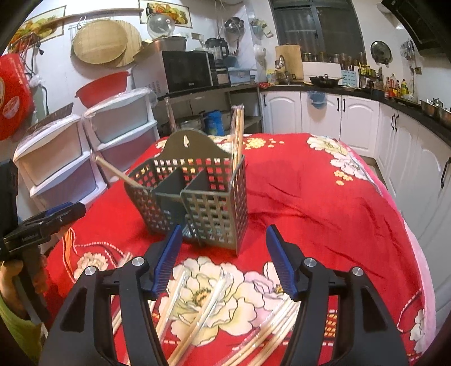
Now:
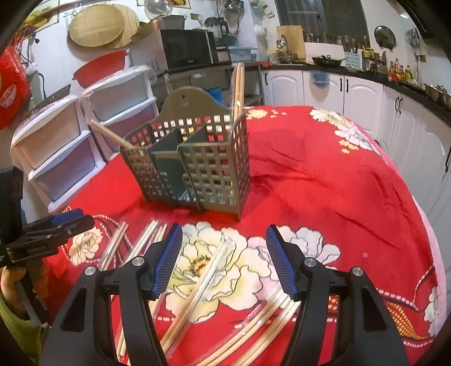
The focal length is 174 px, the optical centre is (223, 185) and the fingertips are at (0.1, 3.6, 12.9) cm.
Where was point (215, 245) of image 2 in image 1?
[215, 279]
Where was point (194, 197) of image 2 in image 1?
[195, 234]
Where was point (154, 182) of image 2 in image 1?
[157, 218]
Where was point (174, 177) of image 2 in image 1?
[177, 215]
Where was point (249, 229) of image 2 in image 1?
[246, 264]
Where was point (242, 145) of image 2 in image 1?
[240, 190]
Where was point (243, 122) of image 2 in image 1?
[242, 166]
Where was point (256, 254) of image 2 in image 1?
[252, 287]
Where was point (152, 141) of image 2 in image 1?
[155, 178]
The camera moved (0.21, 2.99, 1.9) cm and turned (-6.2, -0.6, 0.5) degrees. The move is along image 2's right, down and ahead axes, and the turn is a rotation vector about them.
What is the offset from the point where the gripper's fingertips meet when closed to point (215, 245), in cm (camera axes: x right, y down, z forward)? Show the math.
Same point in image 1: (215, 279)
Lens distortion: too large to triangulate
Depth ≈ 20.0 cm
Right of the camera ≈ -1.0 cm
Down from the camera ≈ 7.3 cm
Offset = (right, down, depth) - fingertips = (-1.0, 7.3, 20.0) - (0.1, 3.6, 12.9) = (-1.1, 3.7, 7.1) cm
Between the fingers? no
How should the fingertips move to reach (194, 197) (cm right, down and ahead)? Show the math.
Same point in image 1: (195, 234)
Lens distortion: too large to triangulate
Depth ≈ 24.0 cm
Right of the camera = (x - centre x) × depth / focal length = (194 - 223) × 24.0 / 174 = -4.0 cm
Down from the camera = (y - centre y) × depth / focal length = (197 - 185) × 24.0 / 174 = 1.7 cm
Offset = (right, down, depth) - fingertips = (-4.0, 1.7, 24.0) - (0.1, 3.6, 12.9) = (-4.1, -1.9, 11.1) cm
Between the fingers? no
